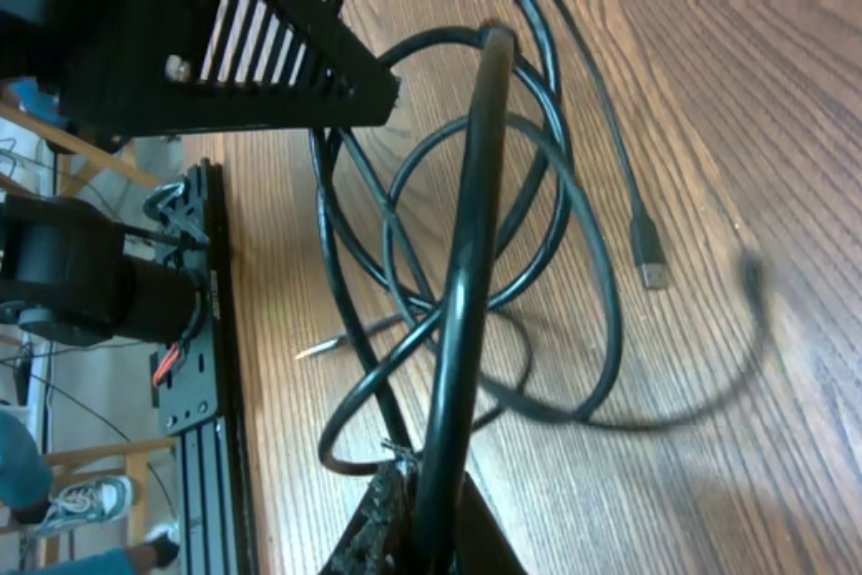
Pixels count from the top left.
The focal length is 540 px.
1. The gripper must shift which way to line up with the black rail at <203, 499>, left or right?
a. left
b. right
a
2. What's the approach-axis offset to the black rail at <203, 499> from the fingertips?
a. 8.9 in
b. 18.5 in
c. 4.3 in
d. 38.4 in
a
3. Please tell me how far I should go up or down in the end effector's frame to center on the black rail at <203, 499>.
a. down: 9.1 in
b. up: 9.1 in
a
